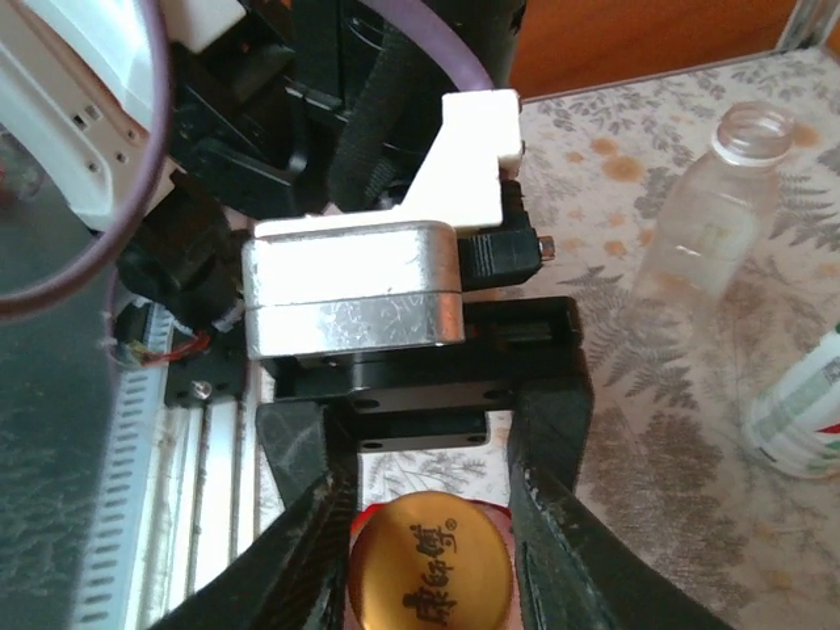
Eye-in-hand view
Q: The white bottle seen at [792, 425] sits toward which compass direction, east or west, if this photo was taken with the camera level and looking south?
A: West.
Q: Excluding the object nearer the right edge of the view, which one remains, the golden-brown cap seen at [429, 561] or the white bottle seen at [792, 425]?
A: The golden-brown cap.
